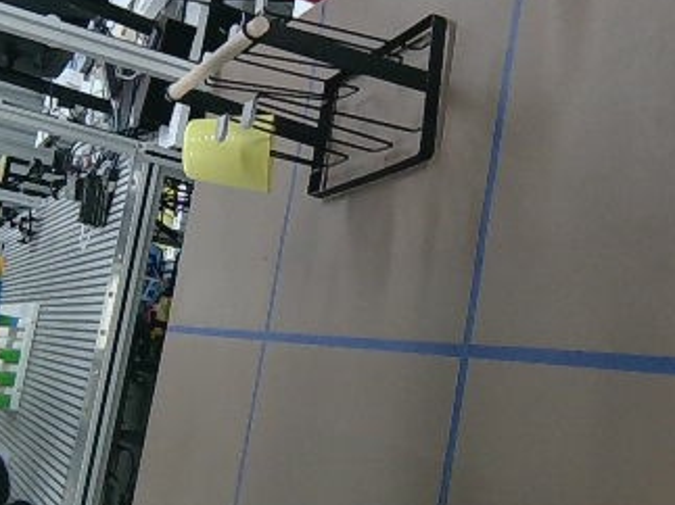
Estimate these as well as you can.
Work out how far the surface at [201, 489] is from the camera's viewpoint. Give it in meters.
~1.163 m
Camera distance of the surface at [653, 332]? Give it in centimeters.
~55.4 cm
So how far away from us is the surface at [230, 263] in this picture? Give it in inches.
~48.8 in
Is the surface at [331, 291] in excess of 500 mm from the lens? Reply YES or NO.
YES
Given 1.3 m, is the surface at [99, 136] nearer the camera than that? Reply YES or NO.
NO
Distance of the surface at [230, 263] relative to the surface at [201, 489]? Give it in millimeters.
~284 mm
